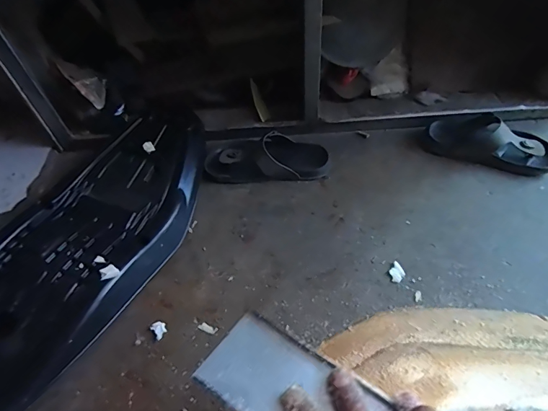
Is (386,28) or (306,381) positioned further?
(386,28)

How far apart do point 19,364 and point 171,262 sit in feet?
0.894

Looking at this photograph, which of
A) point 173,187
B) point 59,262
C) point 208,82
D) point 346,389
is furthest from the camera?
point 208,82

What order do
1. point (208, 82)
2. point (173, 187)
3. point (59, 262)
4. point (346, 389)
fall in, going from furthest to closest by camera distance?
point (208, 82)
point (173, 187)
point (59, 262)
point (346, 389)

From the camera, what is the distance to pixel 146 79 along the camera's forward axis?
0.897m

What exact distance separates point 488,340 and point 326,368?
187 millimetres

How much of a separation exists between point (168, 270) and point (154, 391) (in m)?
0.203

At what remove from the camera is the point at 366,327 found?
14.99 inches

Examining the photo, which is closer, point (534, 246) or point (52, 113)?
point (534, 246)

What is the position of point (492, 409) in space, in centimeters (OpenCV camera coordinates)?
(18.8, 17.5, 35.2)

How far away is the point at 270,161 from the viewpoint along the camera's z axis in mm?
832

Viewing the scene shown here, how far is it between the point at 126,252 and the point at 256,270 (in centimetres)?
23.2

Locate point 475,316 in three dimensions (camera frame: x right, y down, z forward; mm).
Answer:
(215, 119, 434)

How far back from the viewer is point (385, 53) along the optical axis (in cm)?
91.1

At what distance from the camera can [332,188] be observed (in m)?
0.844

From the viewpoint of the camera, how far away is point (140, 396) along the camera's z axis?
0.640 metres

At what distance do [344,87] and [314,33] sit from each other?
212 millimetres

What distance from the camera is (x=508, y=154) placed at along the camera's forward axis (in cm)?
82.8

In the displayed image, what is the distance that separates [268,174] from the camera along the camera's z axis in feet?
2.739

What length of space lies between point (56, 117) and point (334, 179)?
625 mm

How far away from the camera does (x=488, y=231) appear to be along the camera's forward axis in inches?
29.92

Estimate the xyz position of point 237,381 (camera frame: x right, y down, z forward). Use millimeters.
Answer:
(-29, 142, 332)

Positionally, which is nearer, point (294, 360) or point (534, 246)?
point (294, 360)
